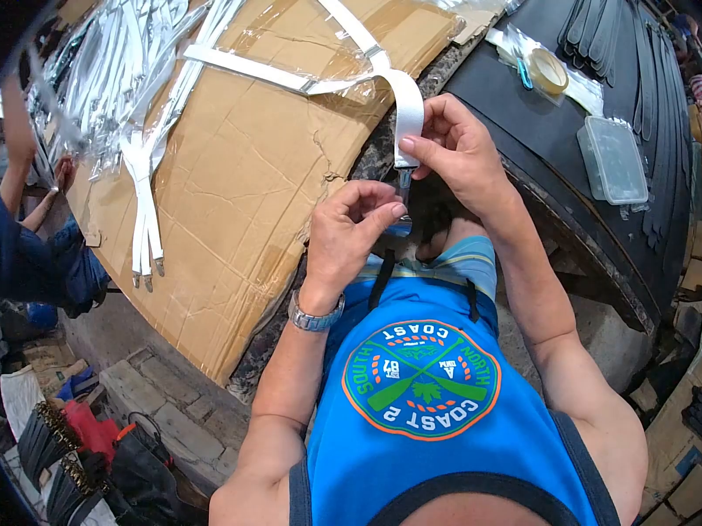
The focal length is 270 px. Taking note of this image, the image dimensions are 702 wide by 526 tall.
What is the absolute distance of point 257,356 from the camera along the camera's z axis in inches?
15.92

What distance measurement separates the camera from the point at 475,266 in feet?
1.775

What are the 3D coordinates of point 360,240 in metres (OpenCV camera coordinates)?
(0.010, -0.023, 0.271)

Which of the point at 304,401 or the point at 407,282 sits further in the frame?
the point at 407,282

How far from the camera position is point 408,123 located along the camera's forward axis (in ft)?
0.723

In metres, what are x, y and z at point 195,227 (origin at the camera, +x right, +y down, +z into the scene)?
(-0.251, -0.059, 0.380)

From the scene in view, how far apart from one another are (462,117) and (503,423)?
27.9cm

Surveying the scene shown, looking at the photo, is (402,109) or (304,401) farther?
(304,401)

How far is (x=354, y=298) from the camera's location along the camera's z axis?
498 millimetres

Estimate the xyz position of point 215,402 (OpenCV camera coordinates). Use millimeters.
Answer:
(-816, 811, 1293)

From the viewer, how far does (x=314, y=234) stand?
27.2cm

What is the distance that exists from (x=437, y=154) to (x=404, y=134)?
0.039m

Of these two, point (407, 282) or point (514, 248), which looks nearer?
point (514, 248)

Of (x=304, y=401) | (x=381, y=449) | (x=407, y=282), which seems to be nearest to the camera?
(x=381, y=449)

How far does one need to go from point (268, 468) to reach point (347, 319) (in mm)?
324

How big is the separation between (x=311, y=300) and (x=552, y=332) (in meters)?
0.304

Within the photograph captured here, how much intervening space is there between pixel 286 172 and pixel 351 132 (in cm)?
10.5

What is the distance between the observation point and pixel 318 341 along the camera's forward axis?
305mm

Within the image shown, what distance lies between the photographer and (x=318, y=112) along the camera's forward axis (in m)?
0.338

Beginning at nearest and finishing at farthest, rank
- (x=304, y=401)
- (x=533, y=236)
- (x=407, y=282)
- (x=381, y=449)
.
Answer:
(x=381, y=449), (x=533, y=236), (x=304, y=401), (x=407, y=282)

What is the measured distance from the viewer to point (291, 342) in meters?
0.298

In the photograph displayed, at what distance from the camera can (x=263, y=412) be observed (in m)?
0.303

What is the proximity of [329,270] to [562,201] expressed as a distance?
1.346 ft
